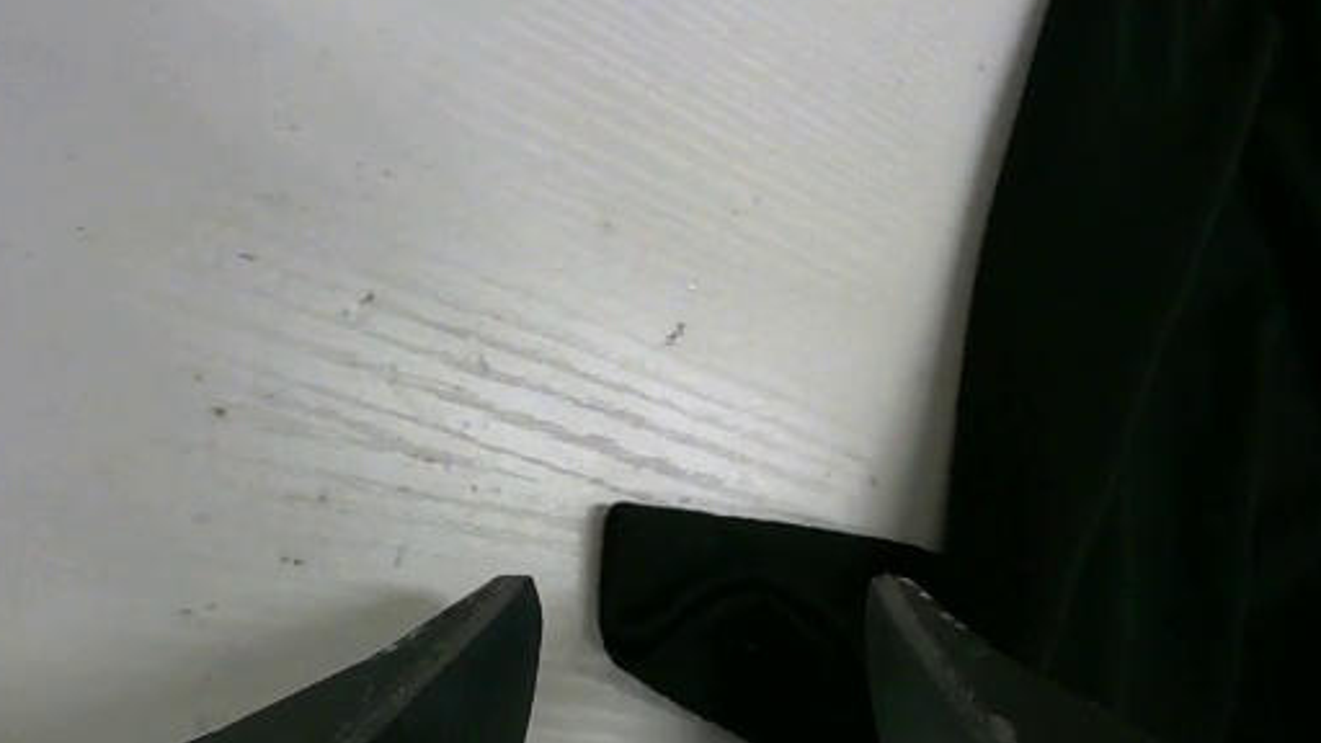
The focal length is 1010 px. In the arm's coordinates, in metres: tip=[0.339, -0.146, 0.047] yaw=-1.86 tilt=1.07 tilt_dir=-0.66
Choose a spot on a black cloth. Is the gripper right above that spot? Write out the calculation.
Black cloth: pixel (1260, 468)
Where the gripper would land: (597, 596)
Error right in the image ~ 0.199 m
Error up in the image ~ 0.031 m
Image right, in the arm's axes = (cos(yaw), sin(yaw)) = (cos(-1.86), sin(-1.86)) = (-0.285, -0.958)
Image up, in the arm's axes = (-sin(yaw), cos(yaw)) = (0.958, -0.285)
Move = error right * image right + error up * image up = 0.199 * (-0.285, -0.958) + 0.031 * (0.958, -0.285) = (-0.027, -0.199) m
Target = tip + move = (0.339, -0.146) + (-0.027, -0.199) = (0.312, -0.345) m
Distance to move = sqrt((-0.027)**2 + (-0.199)**2) = 0.201 m
Lined up (within 0.02 m)? 0.201 >= 0.02, so no
